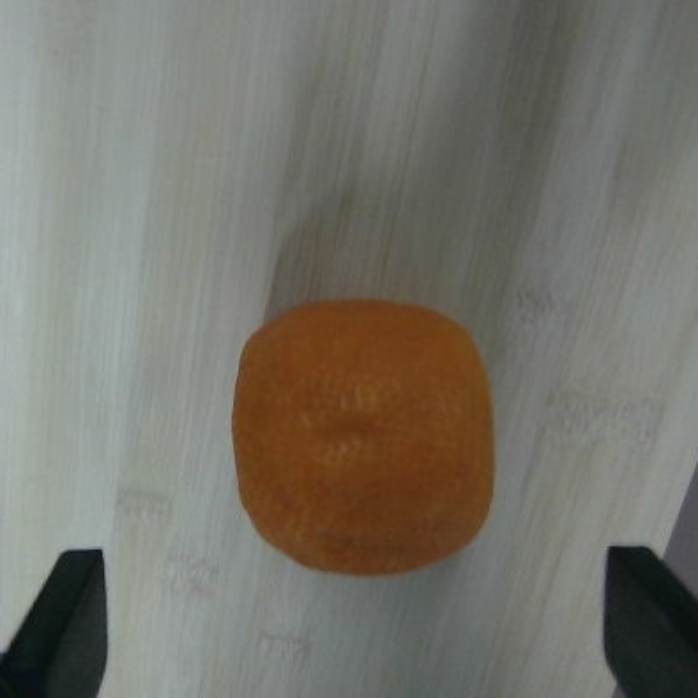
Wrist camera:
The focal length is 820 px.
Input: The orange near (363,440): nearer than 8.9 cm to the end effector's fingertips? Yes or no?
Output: yes
